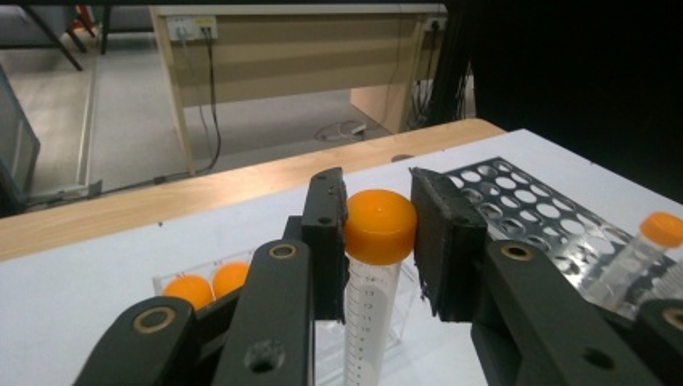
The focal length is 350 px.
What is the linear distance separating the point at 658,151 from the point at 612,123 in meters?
0.14

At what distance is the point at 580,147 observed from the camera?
1133 mm

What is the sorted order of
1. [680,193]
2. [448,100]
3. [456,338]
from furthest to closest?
[448,100] → [680,193] → [456,338]

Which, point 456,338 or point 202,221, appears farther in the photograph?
point 202,221

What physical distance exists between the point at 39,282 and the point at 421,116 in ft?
6.00

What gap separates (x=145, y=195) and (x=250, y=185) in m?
0.13

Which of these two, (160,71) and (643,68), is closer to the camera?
(643,68)

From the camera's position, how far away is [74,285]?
0.29 meters

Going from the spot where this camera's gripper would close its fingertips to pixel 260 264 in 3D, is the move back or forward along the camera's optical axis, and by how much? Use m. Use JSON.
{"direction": "back", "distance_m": 0.048}

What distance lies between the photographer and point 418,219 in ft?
0.32

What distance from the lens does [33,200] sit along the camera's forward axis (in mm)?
1409

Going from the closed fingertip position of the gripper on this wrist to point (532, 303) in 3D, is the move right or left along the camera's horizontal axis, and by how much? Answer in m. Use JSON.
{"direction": "right", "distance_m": 0.021}

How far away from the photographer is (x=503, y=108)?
138.7cm

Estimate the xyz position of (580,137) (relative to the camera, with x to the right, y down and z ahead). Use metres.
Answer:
(0.776, -0.181, 1.126)

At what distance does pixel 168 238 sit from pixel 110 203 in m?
0.13

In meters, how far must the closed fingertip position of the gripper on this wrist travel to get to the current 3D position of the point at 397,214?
0.02

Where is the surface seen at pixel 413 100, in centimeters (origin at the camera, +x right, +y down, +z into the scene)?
(38.4, -49.6, 187.0)

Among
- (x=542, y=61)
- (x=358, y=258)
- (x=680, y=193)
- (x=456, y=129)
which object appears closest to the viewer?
(x=358, y=258)

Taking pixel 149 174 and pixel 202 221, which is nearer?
pixel 202 221

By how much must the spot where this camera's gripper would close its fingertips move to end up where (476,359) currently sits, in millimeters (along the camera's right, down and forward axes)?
(94, 121, 154)

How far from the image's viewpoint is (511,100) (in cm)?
133.9

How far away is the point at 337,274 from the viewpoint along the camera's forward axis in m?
0.08

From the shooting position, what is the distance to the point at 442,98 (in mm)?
1523

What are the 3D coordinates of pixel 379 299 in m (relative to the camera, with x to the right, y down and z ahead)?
(0.011, 0.032, 0.106)

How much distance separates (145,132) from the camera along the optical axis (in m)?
1.97

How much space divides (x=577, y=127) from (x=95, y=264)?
1.31m

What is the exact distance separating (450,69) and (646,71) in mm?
671
